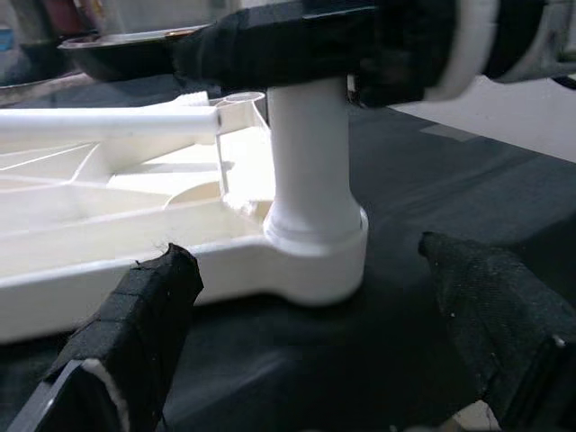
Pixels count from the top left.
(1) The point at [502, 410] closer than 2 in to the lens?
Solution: no
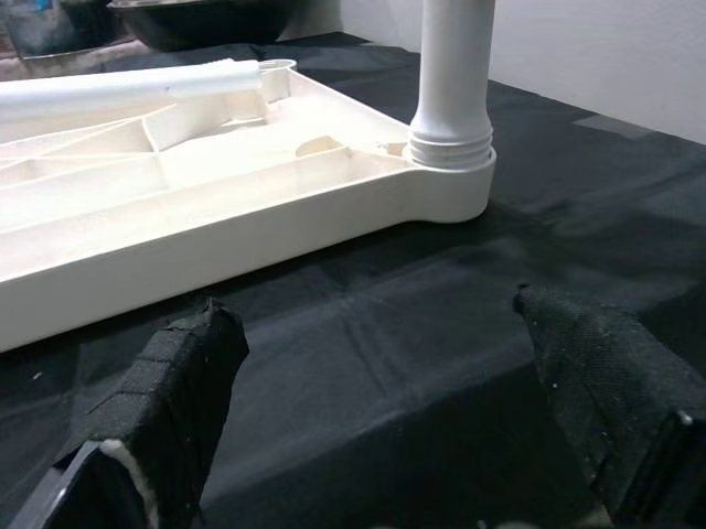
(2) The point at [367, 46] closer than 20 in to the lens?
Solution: no
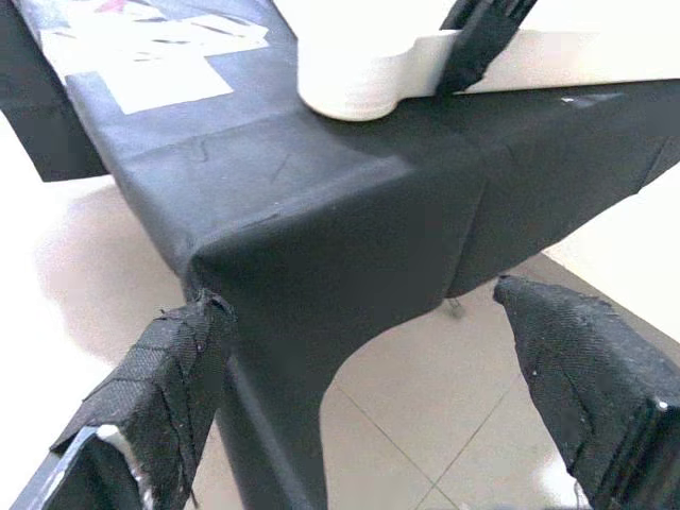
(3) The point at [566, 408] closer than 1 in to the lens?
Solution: no
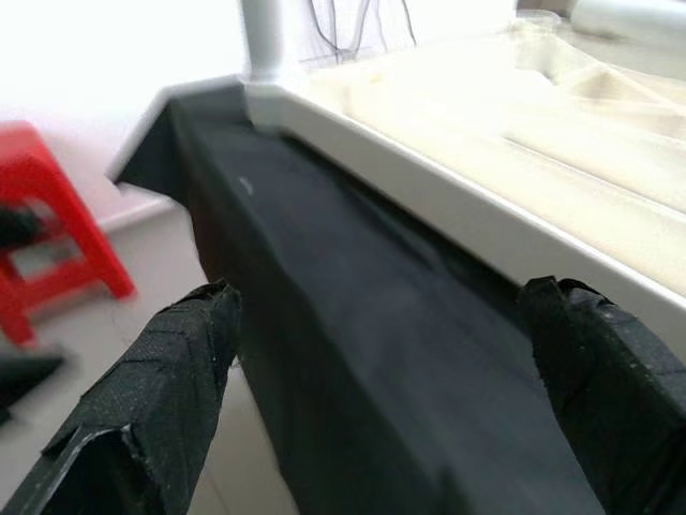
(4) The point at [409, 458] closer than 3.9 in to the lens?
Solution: no
